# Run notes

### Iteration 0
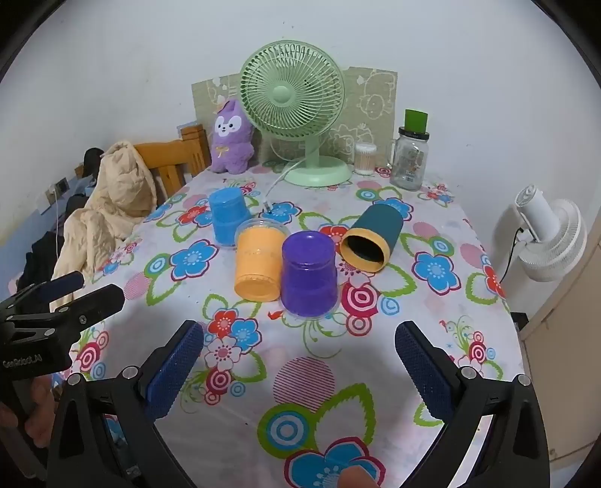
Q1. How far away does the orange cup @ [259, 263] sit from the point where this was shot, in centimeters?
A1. Approximately 25.2 cm

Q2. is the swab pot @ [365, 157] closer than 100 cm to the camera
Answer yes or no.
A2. Yes

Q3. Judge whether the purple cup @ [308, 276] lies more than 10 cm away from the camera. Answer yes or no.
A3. Yes

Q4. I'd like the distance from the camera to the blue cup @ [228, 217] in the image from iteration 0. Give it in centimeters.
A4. Approximately 32.5 cm

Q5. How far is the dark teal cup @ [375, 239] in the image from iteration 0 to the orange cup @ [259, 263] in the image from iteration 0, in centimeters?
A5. Approximately 14.0 cm


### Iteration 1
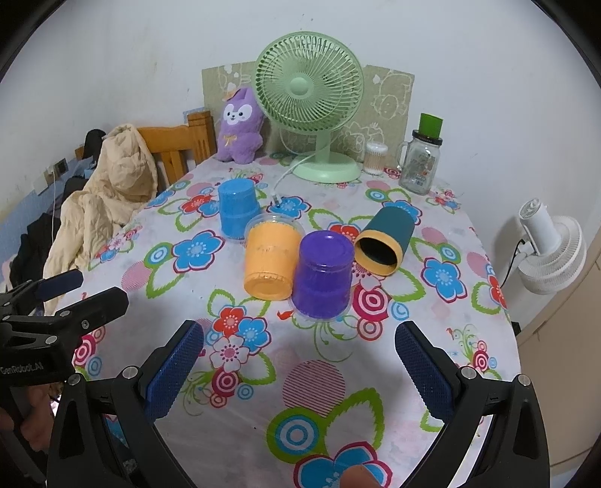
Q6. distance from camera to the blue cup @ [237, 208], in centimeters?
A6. Approximately 30.9 cm


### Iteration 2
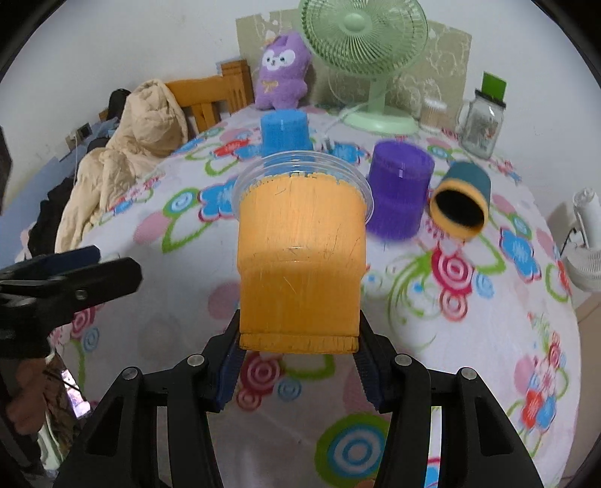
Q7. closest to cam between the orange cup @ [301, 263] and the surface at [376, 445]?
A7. The orange cup @ [301, 263]

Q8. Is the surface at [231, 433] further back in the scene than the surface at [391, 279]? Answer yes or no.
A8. No

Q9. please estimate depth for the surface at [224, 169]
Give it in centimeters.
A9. Approximately 31.3 cm

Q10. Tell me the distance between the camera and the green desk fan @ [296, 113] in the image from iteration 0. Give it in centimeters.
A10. Approximately 37.2 cm


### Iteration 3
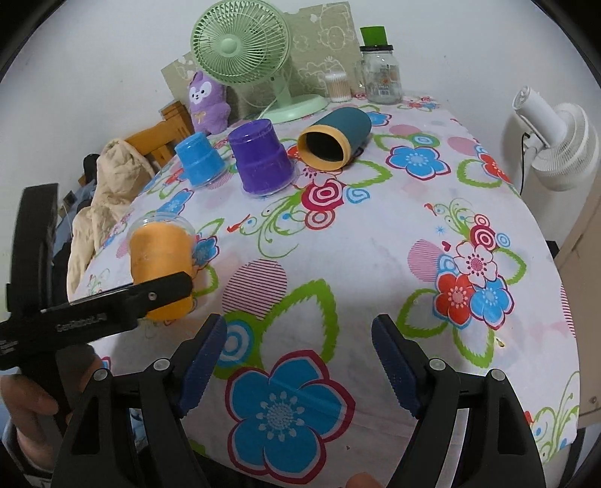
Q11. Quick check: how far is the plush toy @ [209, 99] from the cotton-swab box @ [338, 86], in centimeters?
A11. Approximately 34.8 cm

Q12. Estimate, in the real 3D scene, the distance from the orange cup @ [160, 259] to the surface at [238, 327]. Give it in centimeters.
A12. Approximately 8.5 cm

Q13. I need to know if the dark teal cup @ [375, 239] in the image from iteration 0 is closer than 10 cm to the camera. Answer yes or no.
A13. No

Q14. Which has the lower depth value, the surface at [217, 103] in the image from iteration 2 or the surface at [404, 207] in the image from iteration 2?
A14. The surface at [404, 207] in the image from iteration 2

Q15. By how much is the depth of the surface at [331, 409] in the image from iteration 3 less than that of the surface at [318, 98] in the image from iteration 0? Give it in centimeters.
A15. 22.7 cm

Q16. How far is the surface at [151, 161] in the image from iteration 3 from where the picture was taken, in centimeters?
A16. Approximately 77.0 cm

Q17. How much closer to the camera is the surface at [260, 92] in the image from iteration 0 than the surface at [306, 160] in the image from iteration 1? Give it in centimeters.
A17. 15.3 cm

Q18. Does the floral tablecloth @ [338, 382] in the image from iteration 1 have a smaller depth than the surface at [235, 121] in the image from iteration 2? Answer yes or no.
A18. Yes

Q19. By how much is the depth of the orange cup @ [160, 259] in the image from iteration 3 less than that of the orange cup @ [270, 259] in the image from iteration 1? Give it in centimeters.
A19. 7.8 cm

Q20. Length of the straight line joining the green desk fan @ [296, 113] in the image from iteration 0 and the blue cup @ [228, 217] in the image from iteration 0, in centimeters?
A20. Approximately 23.9 cm

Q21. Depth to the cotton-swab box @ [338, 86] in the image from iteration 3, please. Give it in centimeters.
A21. Approximately 44.0 cm

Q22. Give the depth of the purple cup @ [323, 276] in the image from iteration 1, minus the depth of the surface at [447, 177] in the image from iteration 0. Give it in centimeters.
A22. -34.7 cm

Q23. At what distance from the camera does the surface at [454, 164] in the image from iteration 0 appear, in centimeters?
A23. Approximately 52.6 cm

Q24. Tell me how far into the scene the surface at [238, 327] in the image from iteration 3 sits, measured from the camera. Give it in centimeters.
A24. Approximately 17.1 cm

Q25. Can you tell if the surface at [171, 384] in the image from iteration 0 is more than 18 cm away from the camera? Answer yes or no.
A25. No

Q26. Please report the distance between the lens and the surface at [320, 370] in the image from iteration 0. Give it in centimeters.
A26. Approximately 21.1 cm

